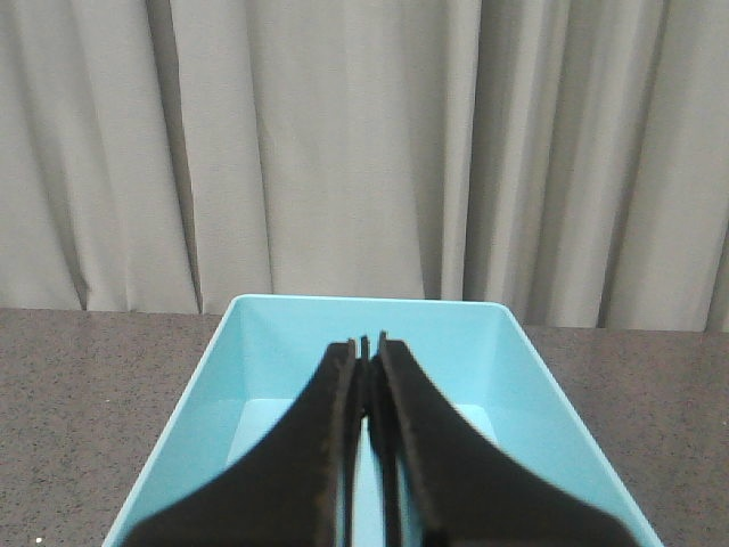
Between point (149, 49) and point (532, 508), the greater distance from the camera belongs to point (149, 49).
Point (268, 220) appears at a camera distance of 65.6 centimetres.
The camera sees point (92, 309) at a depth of 69.1 centimetres.
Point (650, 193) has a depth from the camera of 66.5 centimetres.
